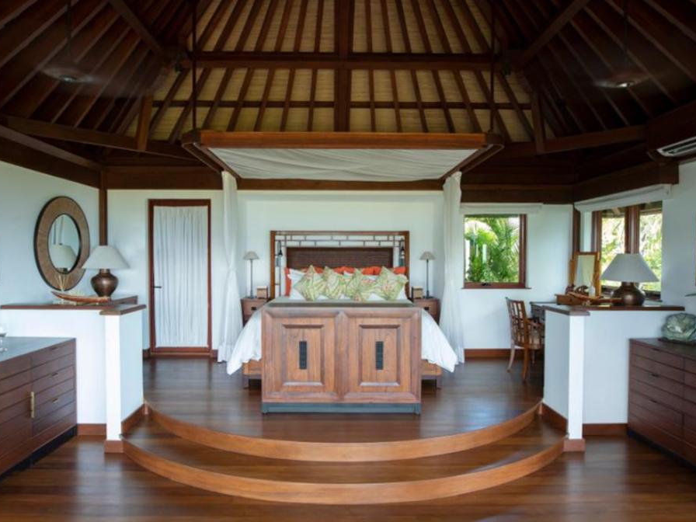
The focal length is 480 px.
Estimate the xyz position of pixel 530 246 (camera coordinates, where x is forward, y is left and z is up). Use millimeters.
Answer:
(6861, -2570, 201)

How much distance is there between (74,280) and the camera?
18.4 ft

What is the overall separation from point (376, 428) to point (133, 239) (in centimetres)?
444

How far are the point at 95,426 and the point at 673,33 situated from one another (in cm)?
578

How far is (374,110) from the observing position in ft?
20.4

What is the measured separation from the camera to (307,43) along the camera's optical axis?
562cm

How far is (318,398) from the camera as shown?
416 cm

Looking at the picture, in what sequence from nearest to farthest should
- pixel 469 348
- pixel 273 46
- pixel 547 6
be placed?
pixel 547 6 → pixel 273 46 → pixel 469 348

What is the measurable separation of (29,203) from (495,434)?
4.91 meters

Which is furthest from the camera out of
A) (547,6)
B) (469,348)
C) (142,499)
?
(469,348)

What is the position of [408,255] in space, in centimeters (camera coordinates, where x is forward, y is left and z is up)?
(700, -87, 8)

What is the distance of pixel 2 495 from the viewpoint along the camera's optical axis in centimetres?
326

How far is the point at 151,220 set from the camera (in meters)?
6.63

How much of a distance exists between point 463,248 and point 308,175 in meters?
2.63

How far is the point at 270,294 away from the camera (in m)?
6.91

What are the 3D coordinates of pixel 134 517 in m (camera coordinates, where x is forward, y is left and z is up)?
(3.02, 1.35, -1.62)

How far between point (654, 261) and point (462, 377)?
8.27 ft

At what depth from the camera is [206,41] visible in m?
5.35

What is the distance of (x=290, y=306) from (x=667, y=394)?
3204 millimetres

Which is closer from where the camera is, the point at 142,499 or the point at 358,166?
the point at 142,499

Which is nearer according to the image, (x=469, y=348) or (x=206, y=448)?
(x=206, y=448)

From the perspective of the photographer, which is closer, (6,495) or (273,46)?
(6,495)

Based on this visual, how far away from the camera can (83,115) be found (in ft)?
15.9
